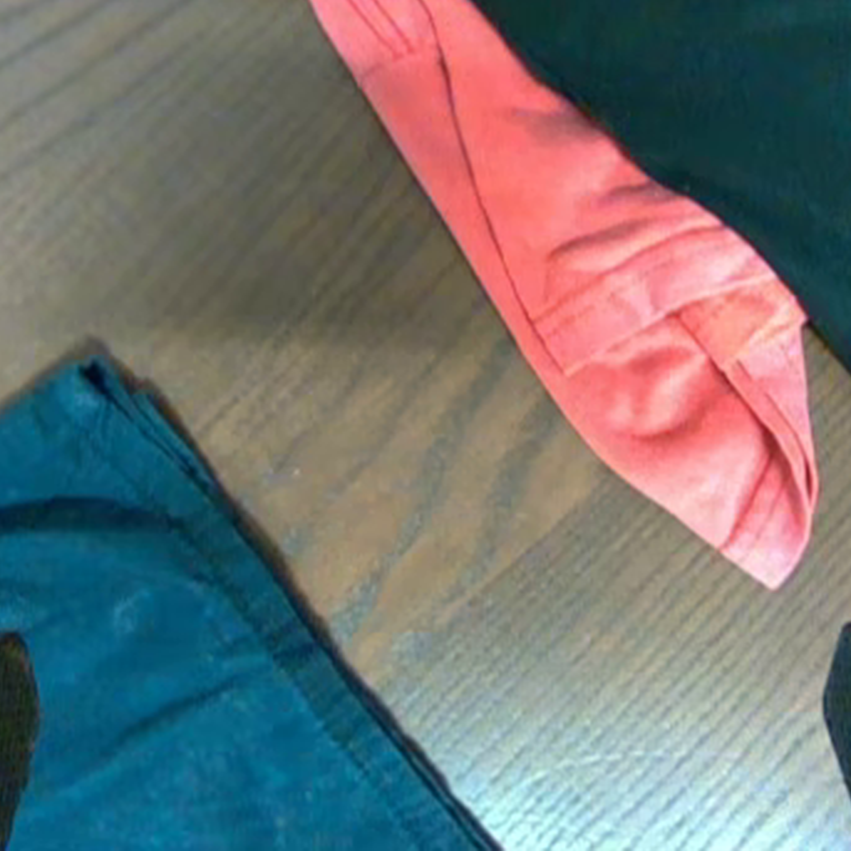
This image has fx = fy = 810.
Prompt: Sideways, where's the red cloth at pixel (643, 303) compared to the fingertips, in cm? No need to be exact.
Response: Estimate: 6 cm to the right.

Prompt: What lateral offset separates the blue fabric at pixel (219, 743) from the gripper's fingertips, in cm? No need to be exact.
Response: Maybe 6 cm to the left.

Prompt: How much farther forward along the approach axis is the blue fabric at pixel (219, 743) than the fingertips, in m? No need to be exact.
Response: 0.09 m more.

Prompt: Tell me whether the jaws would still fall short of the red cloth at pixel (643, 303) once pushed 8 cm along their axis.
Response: Yes.

